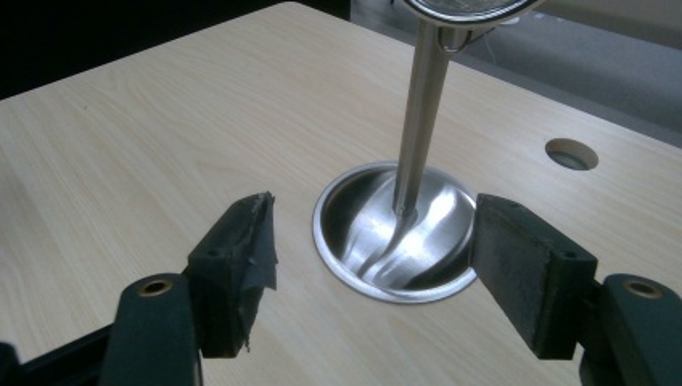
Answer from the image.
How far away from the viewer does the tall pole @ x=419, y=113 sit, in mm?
about 210 mm
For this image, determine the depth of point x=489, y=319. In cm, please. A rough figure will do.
about 24 cm
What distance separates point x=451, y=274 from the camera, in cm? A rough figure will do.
about 26 cm
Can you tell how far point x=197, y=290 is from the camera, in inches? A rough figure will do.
about 3 in
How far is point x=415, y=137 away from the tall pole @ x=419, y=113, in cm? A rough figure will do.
about 2 cm
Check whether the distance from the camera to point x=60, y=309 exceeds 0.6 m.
nope
